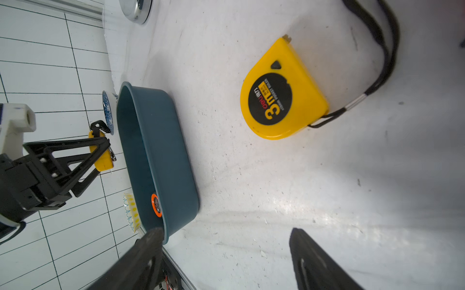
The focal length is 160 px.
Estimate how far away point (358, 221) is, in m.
0.112
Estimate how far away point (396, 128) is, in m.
0.092
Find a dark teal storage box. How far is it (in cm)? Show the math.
Pixel: (149, 129)
Edges: (138, 87), (175, 231)
Apparent size = √((175 - 138)² + (231 - 87)²) = 149 px
Real size ≈ 20.2 cm
Depth = focal length × real size / apparent size = 160 × 20.2 / 149 = 21.7 cm
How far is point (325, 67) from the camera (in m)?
0.112
